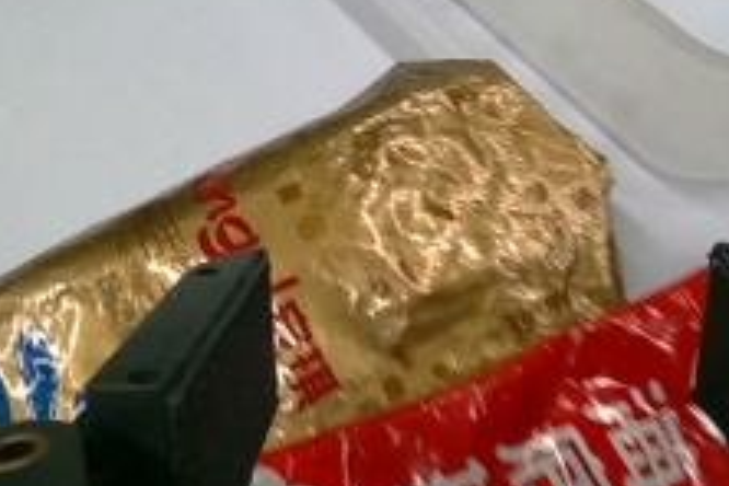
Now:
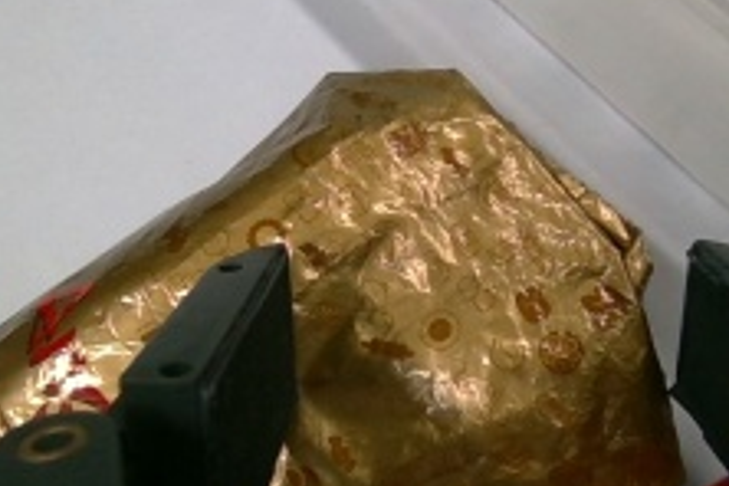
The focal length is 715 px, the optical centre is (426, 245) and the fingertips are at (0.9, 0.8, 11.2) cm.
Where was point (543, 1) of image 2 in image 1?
[543, 37]
